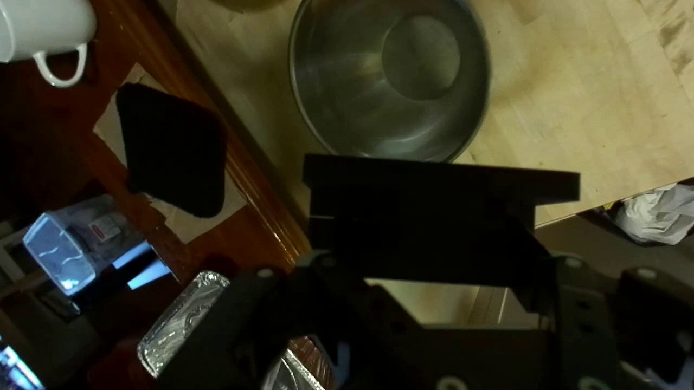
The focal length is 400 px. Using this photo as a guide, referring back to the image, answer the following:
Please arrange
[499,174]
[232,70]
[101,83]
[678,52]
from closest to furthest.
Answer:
1. [499,174]
2. [678,52]
3. [101,83]
4. [232,70]

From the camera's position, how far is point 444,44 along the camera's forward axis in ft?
1.487

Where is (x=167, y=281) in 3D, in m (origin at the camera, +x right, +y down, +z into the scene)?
(-1.184, 0.554, 2.583)

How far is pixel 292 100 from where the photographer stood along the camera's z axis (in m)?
0.580

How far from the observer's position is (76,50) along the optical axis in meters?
0.479

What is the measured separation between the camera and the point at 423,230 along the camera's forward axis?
0.502 feet

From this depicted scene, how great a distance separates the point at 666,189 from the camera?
775mm

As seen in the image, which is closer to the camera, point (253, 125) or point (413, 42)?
point (413, 42)

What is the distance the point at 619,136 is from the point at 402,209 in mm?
381

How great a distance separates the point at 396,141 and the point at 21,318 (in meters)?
3.806

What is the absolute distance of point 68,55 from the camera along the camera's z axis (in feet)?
1.597

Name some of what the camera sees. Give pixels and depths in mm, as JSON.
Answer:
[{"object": "countertop", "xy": [233, 239], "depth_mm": 532}]

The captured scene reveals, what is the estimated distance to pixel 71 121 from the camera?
0.576 metres

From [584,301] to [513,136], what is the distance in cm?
40.6

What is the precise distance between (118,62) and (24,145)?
3161 millimetres

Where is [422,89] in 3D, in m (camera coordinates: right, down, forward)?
(0.089, -0.131, 0.487)

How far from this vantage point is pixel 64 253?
5.453 ft

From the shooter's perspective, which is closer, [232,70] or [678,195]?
[232,70]
